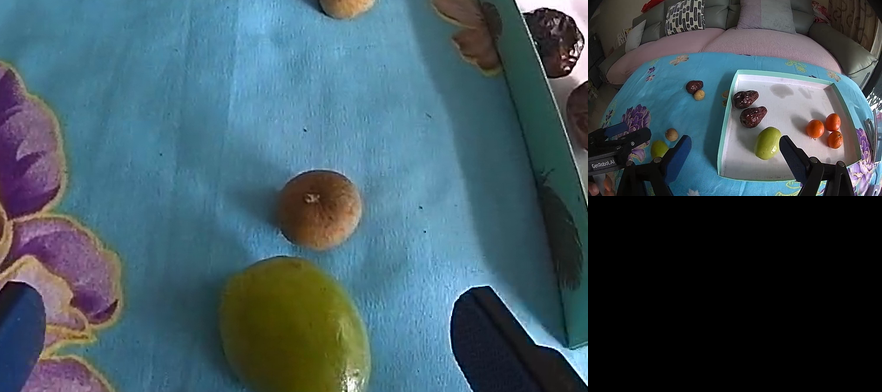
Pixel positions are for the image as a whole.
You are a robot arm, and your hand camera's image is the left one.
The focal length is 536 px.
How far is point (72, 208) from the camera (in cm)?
15.7
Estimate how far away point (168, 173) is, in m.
0.170
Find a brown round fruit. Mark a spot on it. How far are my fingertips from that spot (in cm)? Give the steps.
Where the fingertips would meet: at (242, 275), depth ≈ 13.1 cm
Brown round fruit: at (320, 208), depth ≈ 15.7 cm
Ahead = object depth - fingertip depth = 15.7 - 13.1 = 2.6 cm
Right of the fingertips ≈ 2.3 cm
Down from the fingertips ≈ -1.4 cm
Straight-line distance = sqrt(ahead^2 + right^2 + down^2) = sqrt(2.6^2 + 2.3^2 + (-1.4)^2) = 3.7 cm
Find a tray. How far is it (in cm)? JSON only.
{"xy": [521, 96], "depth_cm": 21.5}
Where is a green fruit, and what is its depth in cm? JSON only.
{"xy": [292, 340], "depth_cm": 12.6}
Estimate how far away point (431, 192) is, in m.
0.188
